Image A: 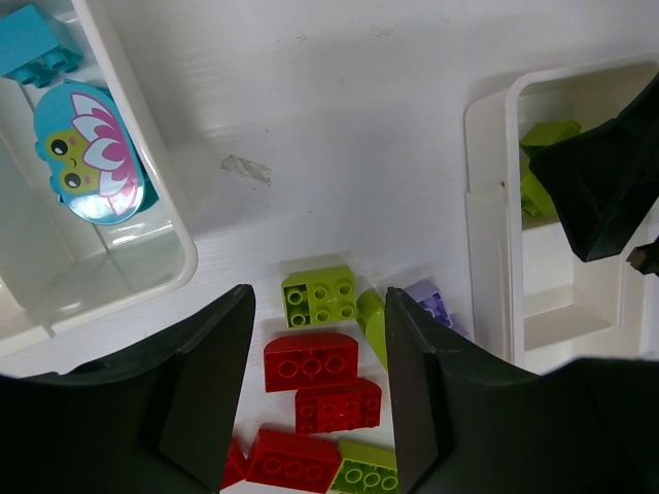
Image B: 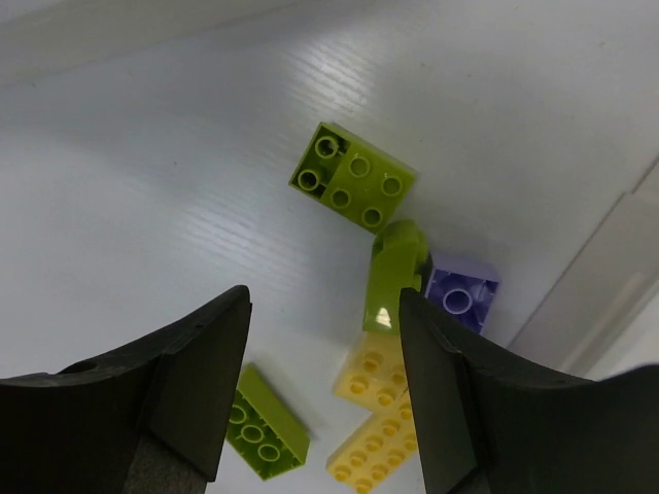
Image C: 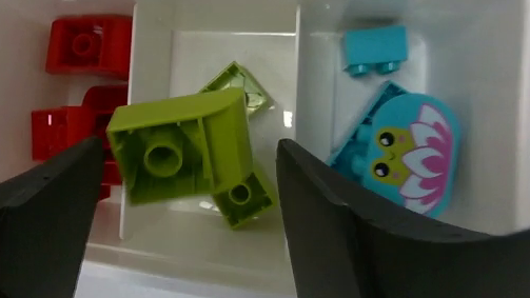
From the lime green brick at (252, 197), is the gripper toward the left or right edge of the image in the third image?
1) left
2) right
1
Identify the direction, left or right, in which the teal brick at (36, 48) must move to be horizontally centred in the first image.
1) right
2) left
1
